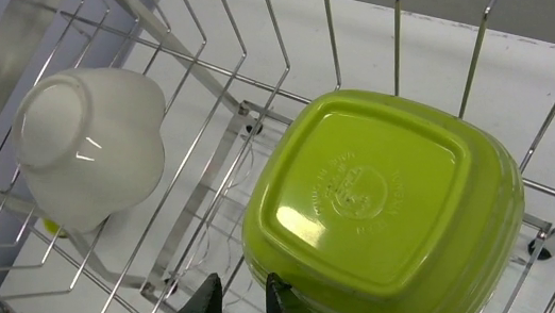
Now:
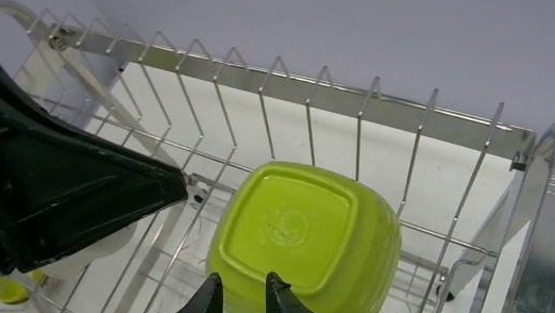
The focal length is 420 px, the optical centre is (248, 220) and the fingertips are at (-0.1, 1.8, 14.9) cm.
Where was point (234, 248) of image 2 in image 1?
[276, 216]
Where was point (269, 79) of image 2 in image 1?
out of view
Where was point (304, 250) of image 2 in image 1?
[381, 226]
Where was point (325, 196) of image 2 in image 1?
[418, 145]
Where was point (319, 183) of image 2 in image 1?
[408, 125]
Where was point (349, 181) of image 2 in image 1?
[454, 121]
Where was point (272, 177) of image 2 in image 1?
[337, 114]
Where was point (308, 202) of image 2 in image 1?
[391, 153]
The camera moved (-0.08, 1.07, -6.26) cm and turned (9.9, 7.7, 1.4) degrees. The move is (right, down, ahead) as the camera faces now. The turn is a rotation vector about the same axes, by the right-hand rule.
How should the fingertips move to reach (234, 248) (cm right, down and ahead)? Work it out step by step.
Match in image 1: (276, 216)
Lens distortion: small
Corrected for the turn = (276, 216) rotated by (-9.9, -7.7, -1.4) degrees = (220, 289)
Parallax in y = 289 − 248 = 41 px
Pixels from centre = 289 − 220 = 69 px
Depth = (focal length × move down − pixels from centre × move ahead) ÷ parallax = (420 × 1.07 − 69 × (-6.26)) ÷ 41 = (449.4 − (-431.94)) ÷ 41 = 881.34 ÷ 41 = 21.5 cm
Right of the camera = (x − centre x) × depth ÷ focal length = (234 − 248) × 21.5 ÷ 420 = -0.7 cm
Down from the camera = (y − centre y) × depth ÷ focal length = (248 − 220) × 21.5 ÷ 420 = 1.4 cm
Offset = (right, down, depth) − fingertips = (-0.7, 1.4, 21.5) − (-0.1, 1.8, 14.9) = (-0.6, -0.4, 6.6) cm
Between the fingers? no
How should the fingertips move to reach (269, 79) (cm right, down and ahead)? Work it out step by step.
Match in image 1: out of view, so can't triangulate
Depth by eye ≈ 27.1 cm
Right of the camera = (x − centre x) × depth ÷ focal length = (269 − 248) × 27.1 ÷ 420 = 1.4 cm
Down from the camera = (y − centre y) × depth ÷ focal length = (79 − 220) × 27.1 ÷ 420 = -9.1 cm
Offset = (right, down, depth) − fingertips = (1.4, -9.1, 27.1) − (-0.1, 1.8, 14.9) = (1.5, -10.9, 12.2) cm
Between the fingers? no
